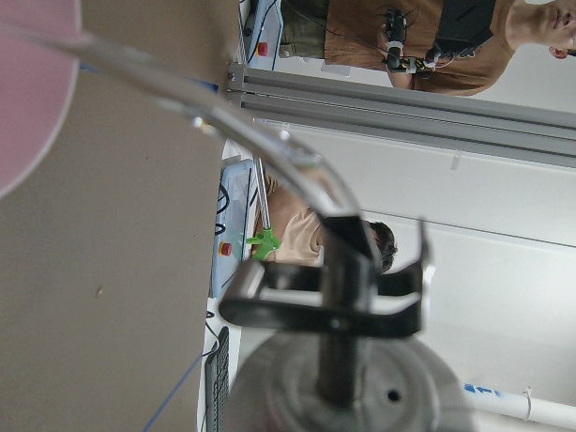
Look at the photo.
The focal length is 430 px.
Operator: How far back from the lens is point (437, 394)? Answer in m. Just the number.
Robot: 0.181
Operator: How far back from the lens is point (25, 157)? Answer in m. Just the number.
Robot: 0.099
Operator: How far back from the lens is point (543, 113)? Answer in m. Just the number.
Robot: 0.511
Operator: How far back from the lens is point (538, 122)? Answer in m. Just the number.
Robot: 0.513
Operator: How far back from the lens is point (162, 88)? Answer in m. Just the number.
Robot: 0.388
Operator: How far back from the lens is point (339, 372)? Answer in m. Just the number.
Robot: 0.174
